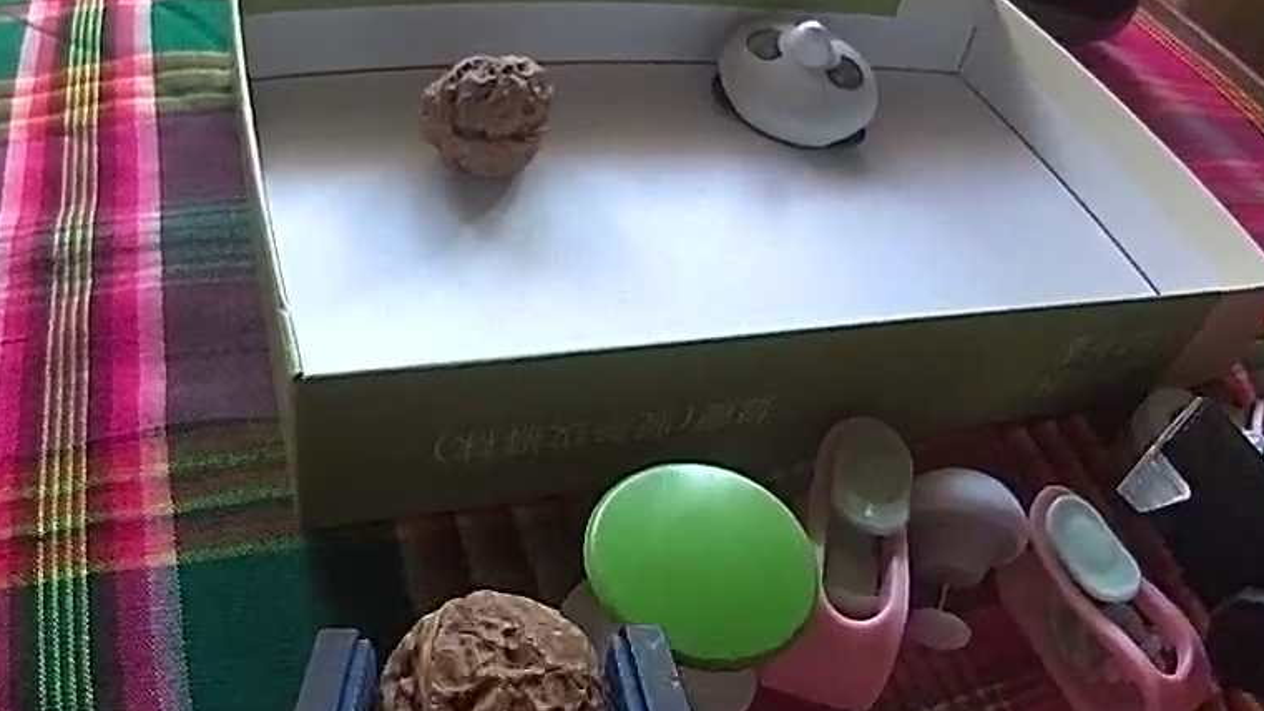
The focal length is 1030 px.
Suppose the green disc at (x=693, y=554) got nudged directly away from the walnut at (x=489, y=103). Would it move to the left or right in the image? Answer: Right
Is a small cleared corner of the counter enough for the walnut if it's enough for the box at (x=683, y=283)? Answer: Yes
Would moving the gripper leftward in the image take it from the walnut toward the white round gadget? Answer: No
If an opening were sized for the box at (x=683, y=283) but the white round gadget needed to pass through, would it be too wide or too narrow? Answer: Too wide
